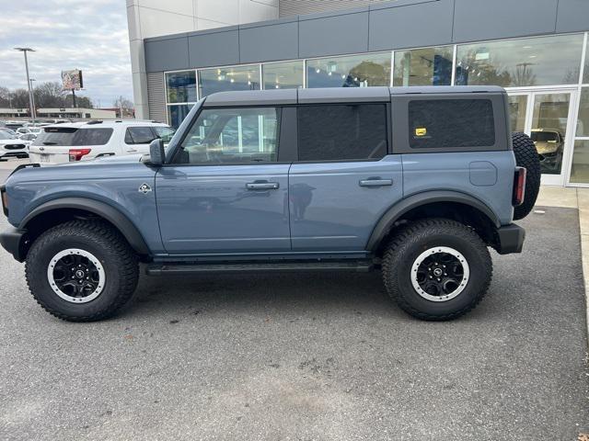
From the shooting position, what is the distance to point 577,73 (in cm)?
1010

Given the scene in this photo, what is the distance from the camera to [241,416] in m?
2.63

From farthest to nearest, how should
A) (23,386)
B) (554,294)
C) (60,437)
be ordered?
(554,294) → (23,386) → (60,437)

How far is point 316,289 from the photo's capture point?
4656mm

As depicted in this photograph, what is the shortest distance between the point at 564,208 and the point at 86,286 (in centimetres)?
826

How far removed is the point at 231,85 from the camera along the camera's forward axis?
15.2 meters

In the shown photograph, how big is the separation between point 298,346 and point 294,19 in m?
12.0

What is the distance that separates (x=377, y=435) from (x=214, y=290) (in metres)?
2.59

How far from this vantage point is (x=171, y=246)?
389 centimetres

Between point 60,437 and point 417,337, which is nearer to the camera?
point 60,437

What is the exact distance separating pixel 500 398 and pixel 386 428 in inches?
31.6

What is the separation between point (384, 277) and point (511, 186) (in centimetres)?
128

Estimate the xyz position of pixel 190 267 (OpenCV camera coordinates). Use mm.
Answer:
(-907, 411, 3922)

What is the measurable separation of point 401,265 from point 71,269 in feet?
9.20

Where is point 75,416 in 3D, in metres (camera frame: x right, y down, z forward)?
(-1.29, 1.16, 2.67)

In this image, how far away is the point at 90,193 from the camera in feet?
12.3

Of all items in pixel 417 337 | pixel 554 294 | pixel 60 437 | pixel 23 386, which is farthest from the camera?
pixel 554 294

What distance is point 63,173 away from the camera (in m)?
3.83

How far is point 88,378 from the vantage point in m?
3.07

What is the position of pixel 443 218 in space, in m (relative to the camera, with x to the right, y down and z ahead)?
(1.31, -0.02, 3.98)

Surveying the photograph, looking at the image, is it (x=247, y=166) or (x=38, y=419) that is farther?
(x=247, y=166)

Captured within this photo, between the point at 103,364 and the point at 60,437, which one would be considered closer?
the point at 60,437

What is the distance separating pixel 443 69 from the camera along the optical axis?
1152cm
